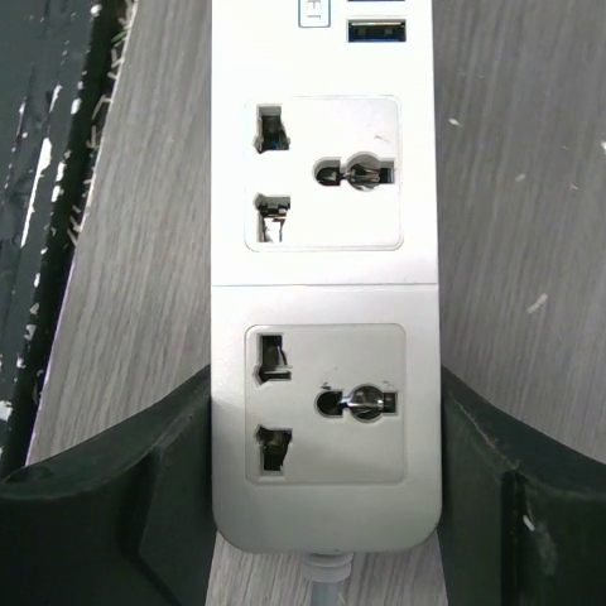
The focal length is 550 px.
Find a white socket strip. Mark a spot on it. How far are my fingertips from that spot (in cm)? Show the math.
Where the fingertips would meet: at (325, 376), depth ≈ 14.9 cm
White socket strip: at (322, 158), depth ≈ 11.7 cm
Forward = object depth - fingertip depth = 11.7 - 14.9 = -3.2 cm
Right of the fingertips ≈ 0.0 cm
Down from the fingertips ≈ -5.0 cm
Straight-line distance = √(forward² + right² + down²) = √((-3.2)² + 0.0² + (-5.0)²) = 5.9 cm
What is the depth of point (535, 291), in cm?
21.0
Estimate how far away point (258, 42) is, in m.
0.12
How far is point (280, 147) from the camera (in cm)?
12.0
